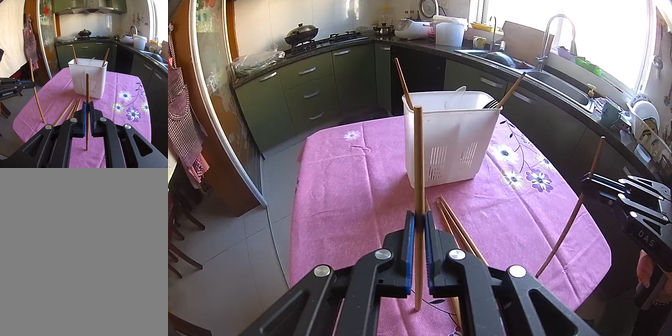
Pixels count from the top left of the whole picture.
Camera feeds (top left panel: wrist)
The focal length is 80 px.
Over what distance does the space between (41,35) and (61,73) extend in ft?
3.399

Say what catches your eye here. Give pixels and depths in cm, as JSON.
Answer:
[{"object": "pink floral tablecloth", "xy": [119, 82], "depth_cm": 42.9}, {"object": "lidded wok", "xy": [84, 33], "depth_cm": 156.7}, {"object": "checked apron", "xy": [31, 42], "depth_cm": 95.4}]

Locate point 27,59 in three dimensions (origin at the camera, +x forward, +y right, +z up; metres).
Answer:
(1.125, -1.016, 0.451)

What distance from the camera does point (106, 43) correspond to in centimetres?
157.3

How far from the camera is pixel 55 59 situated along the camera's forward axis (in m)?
1.707

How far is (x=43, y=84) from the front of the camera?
1.584m

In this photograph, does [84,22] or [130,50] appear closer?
[130,50]

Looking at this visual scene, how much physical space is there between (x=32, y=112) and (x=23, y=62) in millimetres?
1145

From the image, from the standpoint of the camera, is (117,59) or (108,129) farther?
(117,59)

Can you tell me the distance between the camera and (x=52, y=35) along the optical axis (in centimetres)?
143.0

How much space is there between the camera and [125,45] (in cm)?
112.0

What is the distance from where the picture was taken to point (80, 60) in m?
0.330

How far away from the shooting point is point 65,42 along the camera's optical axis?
5.187 ft

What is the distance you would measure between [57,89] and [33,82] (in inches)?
9.34

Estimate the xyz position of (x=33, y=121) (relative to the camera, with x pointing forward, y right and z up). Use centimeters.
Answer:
(26.5, -22.0, -16.0)

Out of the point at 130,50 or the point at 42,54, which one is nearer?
the point at 130,50

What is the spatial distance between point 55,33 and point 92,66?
6.266ft

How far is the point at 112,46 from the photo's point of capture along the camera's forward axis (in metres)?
1.579
